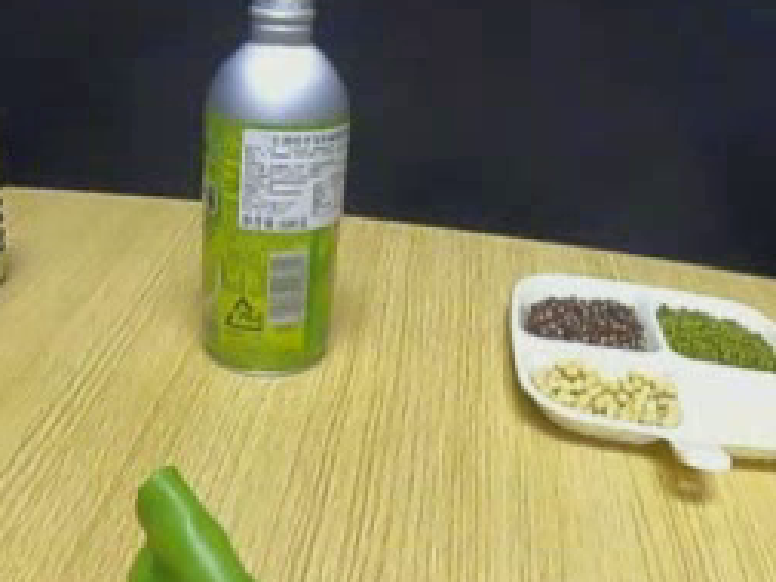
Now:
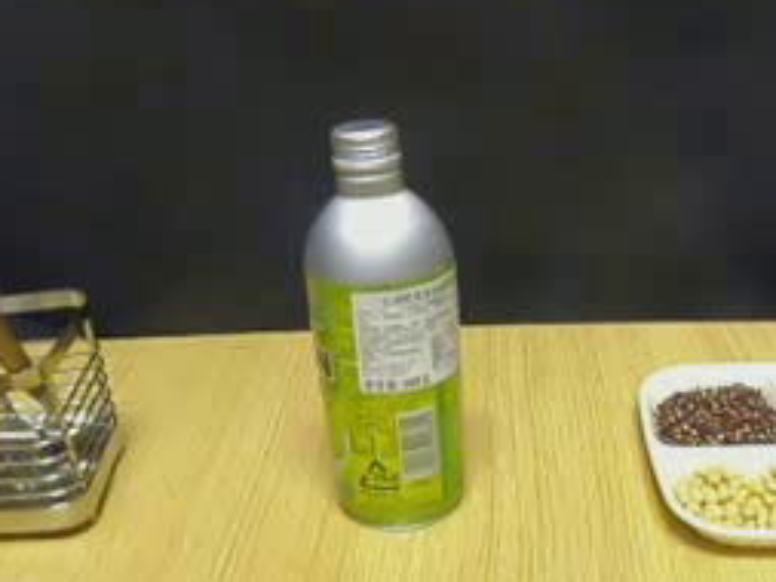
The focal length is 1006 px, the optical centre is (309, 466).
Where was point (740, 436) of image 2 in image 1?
[605, 341]
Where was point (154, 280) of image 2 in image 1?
[67, 143]
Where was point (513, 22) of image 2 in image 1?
out of view
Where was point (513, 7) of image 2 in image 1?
out of view
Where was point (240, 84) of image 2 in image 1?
out of view
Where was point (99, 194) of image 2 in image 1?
[29, 61]
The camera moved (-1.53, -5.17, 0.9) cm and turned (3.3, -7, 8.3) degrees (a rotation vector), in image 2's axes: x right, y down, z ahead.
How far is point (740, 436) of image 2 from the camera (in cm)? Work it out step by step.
Match in image 1: (605, 341)
Lens distortion: too large to triangulate
Depth: about 46.8 cm
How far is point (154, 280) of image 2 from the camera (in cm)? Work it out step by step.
Match in image 1: (67, 143)
Lens distortion: too large to triangulate
Depth: about 77.8 cm
